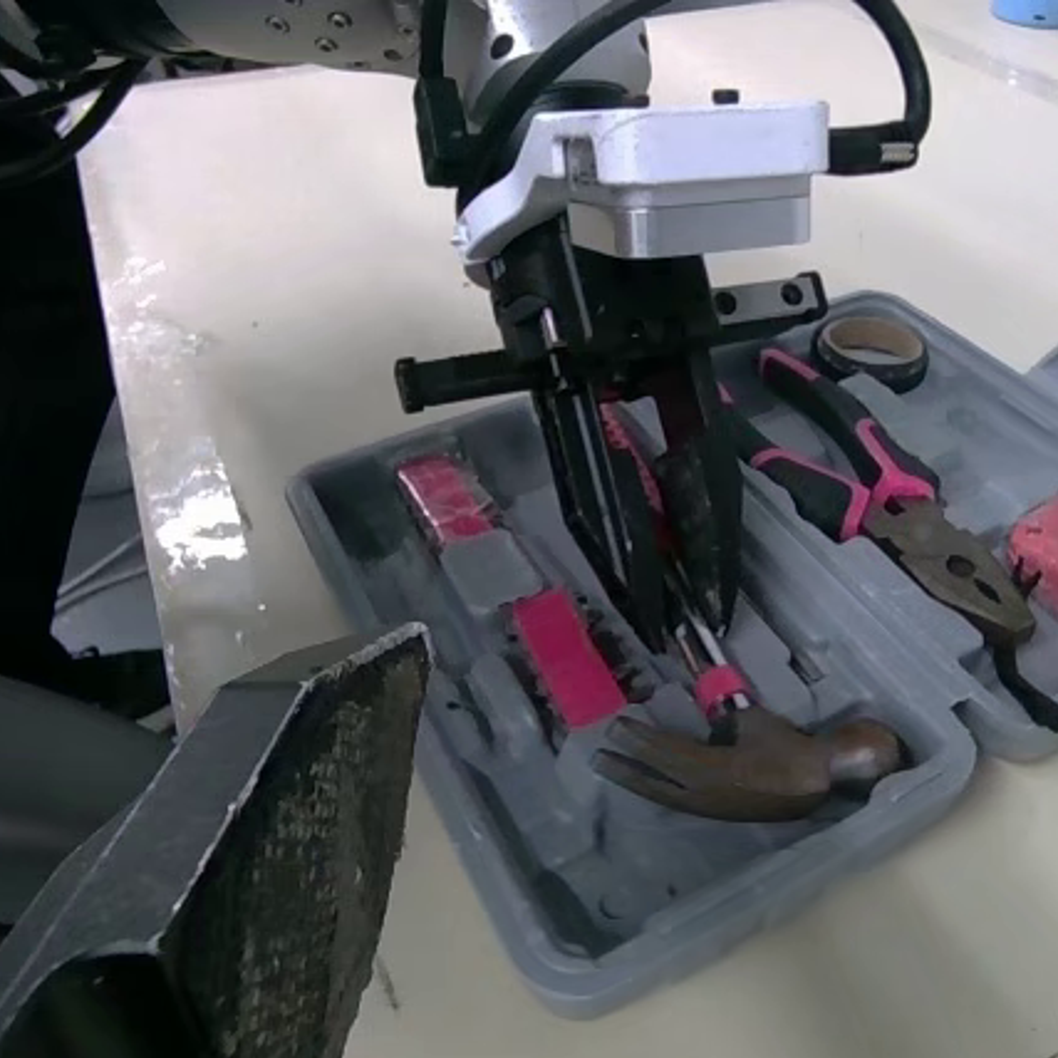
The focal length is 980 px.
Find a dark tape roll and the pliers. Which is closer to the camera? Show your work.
Dark tape roll: at (883, 348), depth ≈ 35.9 cm
Pliers: at (888, 506), depth ≈ 29.9 cm
Depths: 29.9 < 35.9
Closer: pliers
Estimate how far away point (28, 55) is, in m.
0.280
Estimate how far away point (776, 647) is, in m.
0.263
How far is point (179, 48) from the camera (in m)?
0.274
